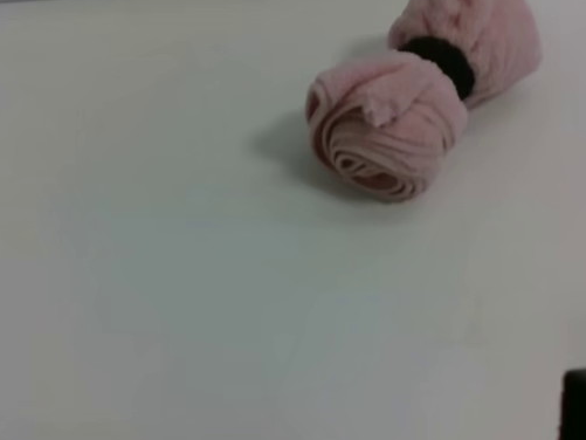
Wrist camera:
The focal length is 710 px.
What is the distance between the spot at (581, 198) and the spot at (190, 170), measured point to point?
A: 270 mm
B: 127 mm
A
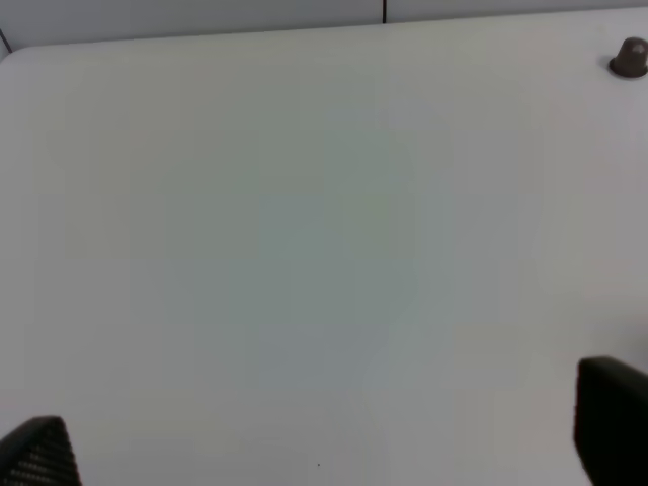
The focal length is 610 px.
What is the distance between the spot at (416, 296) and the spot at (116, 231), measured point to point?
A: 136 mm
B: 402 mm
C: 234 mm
C
